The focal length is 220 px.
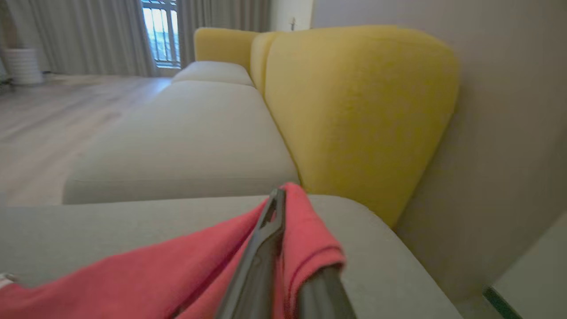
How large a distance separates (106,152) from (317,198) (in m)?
0.510

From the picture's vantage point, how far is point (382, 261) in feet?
1.038

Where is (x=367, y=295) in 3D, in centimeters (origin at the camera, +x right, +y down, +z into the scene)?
(10.2, 14.4, 26.3)

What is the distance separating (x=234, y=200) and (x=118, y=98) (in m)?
2.339

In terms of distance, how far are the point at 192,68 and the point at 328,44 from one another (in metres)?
1.622

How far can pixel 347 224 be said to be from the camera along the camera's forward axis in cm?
37.7

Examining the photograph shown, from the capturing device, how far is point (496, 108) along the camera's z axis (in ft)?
1.391

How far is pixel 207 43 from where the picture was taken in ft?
7.387

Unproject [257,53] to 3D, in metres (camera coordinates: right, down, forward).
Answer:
(-0.202, -0.945, 1.661)

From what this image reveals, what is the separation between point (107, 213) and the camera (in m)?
0.330

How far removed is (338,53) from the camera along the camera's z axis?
18.08 inches

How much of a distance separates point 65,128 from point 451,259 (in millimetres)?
2125

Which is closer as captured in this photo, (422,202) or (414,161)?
(414,161)

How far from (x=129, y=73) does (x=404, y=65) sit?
3.701 meters

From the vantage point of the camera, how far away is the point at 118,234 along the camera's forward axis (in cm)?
29.2

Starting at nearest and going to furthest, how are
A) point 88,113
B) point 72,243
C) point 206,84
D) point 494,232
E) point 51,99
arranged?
point 72,243 → point 494,232 → point 206,84 → point 88,113 → point 51,99

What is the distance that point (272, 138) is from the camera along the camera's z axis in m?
0.708

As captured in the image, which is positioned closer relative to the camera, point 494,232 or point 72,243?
point 72,243

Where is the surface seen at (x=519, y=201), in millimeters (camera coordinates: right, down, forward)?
(465, 49, 410)

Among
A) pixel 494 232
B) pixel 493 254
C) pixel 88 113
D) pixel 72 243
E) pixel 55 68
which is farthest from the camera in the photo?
pixel 55 68

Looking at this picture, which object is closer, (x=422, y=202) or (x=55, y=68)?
(x=422, y=202)

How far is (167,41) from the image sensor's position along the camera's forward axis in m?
2.993

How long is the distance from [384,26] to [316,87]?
18.2cm
